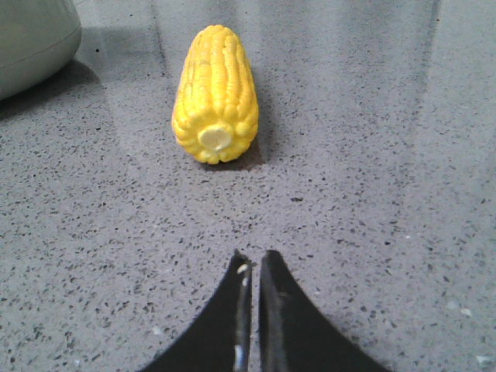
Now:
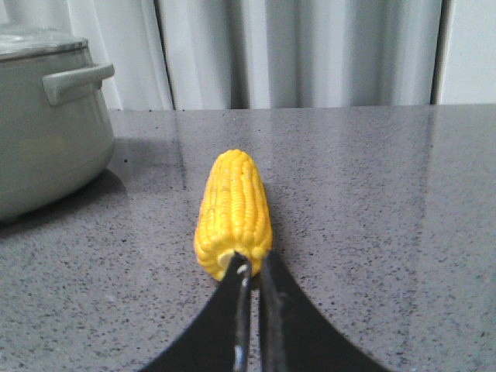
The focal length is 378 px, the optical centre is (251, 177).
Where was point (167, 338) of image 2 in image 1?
[147, 219]
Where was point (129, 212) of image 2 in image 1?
[102, 101]
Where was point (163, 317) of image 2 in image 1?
[142, 199]
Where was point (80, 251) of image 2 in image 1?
[51, 140]
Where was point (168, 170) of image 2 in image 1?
[145, 57]
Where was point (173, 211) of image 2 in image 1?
[152, 98]
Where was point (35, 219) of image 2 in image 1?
[0, 112]
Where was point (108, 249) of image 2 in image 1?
[81, 138]
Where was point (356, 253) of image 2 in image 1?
[351, 130]
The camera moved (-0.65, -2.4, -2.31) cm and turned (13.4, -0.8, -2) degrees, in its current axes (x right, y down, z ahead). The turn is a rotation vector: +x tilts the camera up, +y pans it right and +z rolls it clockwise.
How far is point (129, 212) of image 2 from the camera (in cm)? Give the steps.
In image 1: (102, 101)
Lens distortion: small
With the camera's turn undone = (102, 101) rotated by (-13.4, 0.8, 2) degrees = (112, 186)
Disparity in y = 186 - 212 = -26 px
Pixels from centre = 186 - 177 = 9 px
Depth = (focal length * move down - pixels from centre * move ahead) / disparity = (378 * (-2.4) - 9 * (-2.31)) / (-26) = (-907.2 - (-20.79)) / (-26) = -886.41 / (-26) = 34.1 cm
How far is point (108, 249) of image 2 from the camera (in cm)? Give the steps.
In image 1: (81, 138)
Lens distortion: small
With the camera's turn undone = (81, 138) rotated by (-13.4, 0.8, 2) degrees = (87, 221)
Disparity in y = 221 - 249 = -28 px
Pixels from centre = 221 - 177 = 44 px
Depth = (focal length * move down - pixels from centre * move ahead) / disparity = (378 * (-2.4) - 44 * (-2.31)) / (-28) = (-907.2 - (-101.64)) / (-28) = -805.56 / (-28) = 28.8 cm
